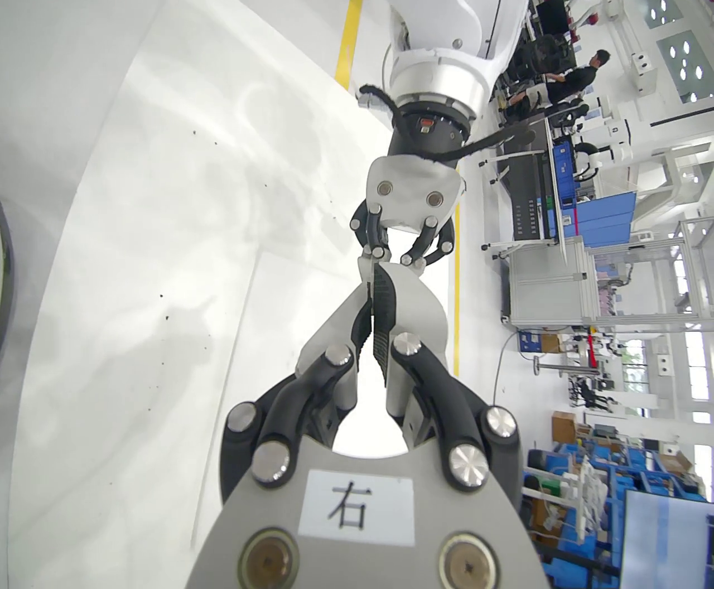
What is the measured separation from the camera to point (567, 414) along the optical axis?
4528 mm

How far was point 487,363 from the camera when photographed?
8.347ft

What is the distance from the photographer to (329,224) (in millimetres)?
366

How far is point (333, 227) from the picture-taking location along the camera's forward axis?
0.37m

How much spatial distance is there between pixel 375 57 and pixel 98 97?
206.9cm

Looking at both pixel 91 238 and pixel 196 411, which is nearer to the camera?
pixel 91 238

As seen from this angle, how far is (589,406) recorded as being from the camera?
17.172 feet

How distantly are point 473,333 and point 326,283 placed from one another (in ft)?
7.71

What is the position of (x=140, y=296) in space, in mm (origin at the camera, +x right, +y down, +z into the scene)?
(-185, 12, 216)

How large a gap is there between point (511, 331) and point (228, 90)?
142.14 inches

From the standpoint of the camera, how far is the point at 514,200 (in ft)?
9.13

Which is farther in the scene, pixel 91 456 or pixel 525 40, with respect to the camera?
pixel 525 40

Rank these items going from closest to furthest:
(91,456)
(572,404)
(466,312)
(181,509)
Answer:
(91,456)
(181,509)
(466,312)
(572,404)

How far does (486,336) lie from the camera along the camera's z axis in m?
2.60

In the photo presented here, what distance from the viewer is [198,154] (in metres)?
0.26

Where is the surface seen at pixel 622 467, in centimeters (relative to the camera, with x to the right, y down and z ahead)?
(381.8, 267.9, 341.0)

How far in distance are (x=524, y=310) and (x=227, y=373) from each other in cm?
329.3
